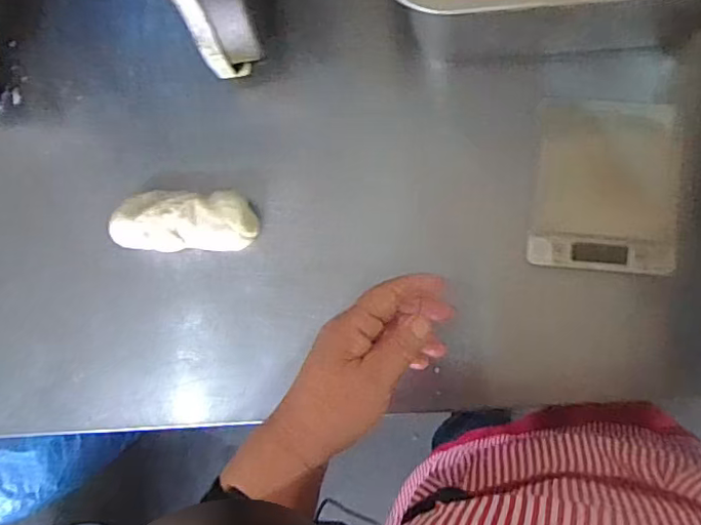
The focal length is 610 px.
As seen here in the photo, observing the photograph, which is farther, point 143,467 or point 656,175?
point 143,467

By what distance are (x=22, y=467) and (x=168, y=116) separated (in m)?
0.711

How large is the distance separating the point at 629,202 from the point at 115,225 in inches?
15.48

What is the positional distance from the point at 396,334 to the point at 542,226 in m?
0.160

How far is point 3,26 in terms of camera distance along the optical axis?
1.779 ft

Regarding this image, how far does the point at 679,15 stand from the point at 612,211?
15.1 centimetres

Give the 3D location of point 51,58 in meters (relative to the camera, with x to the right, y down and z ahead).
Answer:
(-0.265, -0.180, 0.545)

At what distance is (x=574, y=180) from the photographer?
1.489ft

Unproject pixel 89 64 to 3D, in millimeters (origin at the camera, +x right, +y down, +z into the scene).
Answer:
(-224, -170, 528)

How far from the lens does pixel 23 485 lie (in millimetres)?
962

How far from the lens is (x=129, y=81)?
51.7cm

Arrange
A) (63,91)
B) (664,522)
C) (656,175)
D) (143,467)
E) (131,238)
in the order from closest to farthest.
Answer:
(664,522), (656,175), (131,238), (63,91), (143,467)

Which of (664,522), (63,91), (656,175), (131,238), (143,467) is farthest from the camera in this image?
(143,467)

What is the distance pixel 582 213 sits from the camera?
17.95 inches

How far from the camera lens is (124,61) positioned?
51.7 centimetres

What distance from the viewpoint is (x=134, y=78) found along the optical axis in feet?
1.696

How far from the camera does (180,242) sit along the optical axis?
48.6 centimetres

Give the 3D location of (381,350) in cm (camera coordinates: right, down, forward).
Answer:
(1.8, 5.2, 36.7)

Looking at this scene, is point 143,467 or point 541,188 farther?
point 143,467

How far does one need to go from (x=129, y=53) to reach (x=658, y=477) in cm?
50.9

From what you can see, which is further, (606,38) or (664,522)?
(606,38)

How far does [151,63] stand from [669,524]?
0.497m

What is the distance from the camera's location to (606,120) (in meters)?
0.445
